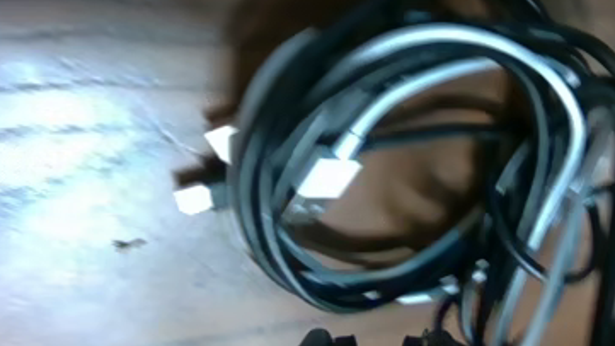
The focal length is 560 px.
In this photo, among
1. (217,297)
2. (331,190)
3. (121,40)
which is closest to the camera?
(121,40)

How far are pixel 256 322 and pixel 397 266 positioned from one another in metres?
0.05

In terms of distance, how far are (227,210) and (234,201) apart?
1.1 cm

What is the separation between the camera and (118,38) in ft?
0.41

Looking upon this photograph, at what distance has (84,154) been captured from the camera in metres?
0.14

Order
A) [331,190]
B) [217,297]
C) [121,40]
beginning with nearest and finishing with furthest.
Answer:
[121,40] < [331,190] < [217,297]

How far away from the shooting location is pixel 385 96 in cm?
13.9

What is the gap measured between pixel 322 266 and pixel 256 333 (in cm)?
3.7

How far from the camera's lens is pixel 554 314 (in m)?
0.25

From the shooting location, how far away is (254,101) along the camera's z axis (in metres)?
0.14

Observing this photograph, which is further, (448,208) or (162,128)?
(448,208)

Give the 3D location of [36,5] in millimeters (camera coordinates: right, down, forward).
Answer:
(-53, -33, 116)

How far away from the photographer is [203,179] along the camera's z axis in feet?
0.49

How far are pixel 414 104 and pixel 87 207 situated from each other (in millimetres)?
91

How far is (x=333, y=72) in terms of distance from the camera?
132 mm

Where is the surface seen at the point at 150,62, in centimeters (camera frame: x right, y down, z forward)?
(-3.5, -2.5, 13.0)

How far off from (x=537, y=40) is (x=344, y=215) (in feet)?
0.25

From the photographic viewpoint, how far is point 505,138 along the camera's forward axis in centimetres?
17.2

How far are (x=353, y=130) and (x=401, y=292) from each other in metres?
0.06

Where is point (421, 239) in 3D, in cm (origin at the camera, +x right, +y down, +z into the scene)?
(4.0, 2.3, 19.2)

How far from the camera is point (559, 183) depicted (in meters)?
0.16

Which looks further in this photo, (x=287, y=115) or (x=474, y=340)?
(x=474, y=340)

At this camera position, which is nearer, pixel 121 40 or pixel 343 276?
pixel 121 40
